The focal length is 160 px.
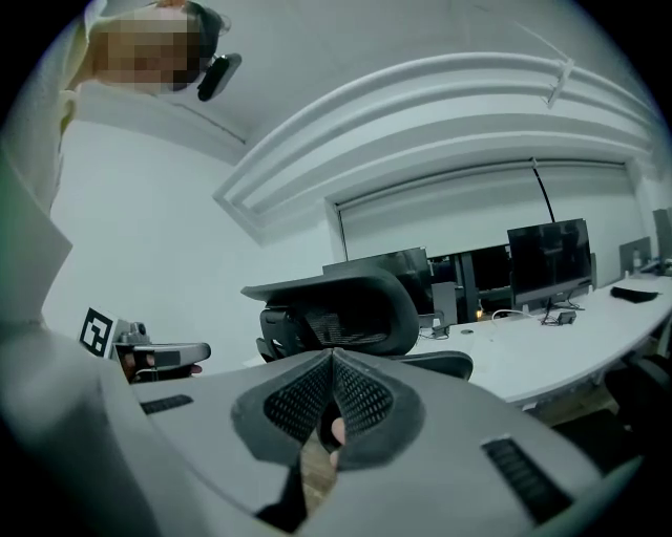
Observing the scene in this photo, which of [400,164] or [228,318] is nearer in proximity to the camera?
[400,164]

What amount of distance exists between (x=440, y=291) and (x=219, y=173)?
6.714 feet

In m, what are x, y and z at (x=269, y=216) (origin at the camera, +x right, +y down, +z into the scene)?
(-0.697, -0.538, 1.525)

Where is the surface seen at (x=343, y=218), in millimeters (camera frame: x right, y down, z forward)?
(63, -441, 1361)

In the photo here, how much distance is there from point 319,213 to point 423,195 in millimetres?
818

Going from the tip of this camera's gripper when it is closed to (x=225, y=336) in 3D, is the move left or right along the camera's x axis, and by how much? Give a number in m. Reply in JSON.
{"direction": "left", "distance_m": 0.881}

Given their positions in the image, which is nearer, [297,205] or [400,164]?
[400,164]

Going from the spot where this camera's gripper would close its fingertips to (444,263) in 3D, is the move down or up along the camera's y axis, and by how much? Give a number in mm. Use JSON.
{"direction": "up", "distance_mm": 87}

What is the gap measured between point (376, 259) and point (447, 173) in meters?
0.889

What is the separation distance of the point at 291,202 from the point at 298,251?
1.556 ft

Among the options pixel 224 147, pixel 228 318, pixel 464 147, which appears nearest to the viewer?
pixel 464 147

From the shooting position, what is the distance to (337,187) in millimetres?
1165

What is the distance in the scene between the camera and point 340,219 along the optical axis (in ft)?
4.485

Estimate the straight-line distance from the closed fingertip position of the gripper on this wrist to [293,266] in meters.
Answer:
1.314

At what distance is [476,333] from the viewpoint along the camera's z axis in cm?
60.4

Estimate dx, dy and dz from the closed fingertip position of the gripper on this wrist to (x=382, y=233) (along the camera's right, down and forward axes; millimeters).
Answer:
(368, -329, 1095)

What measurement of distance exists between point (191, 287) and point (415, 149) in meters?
1.885

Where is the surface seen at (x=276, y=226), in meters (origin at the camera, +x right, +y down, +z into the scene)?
(-0.587, -0.416, 1.468)

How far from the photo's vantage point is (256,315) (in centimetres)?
135.9

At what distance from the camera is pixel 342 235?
4.448 ft

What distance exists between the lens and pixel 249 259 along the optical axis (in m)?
1.423

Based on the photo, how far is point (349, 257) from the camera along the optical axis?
1347 mm

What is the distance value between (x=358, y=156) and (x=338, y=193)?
0.318 meters

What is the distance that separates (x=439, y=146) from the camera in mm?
805

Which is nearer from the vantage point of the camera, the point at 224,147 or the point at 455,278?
the point at 455,278

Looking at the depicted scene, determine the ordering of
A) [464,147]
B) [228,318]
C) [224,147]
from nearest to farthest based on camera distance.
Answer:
[464,147]
[228,318]
[224,147]

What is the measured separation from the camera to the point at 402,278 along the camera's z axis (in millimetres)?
795
